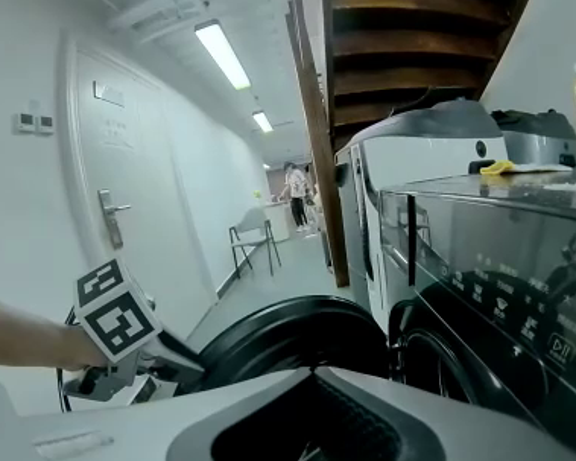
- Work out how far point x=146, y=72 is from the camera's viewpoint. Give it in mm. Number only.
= 1663
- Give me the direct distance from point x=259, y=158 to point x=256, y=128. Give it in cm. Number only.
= 67.0
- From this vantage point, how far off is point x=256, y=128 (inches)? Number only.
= 172.5
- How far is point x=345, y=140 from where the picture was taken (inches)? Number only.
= 65.6
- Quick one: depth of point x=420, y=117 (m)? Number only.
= 0.575
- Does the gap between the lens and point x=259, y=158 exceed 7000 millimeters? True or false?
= False.
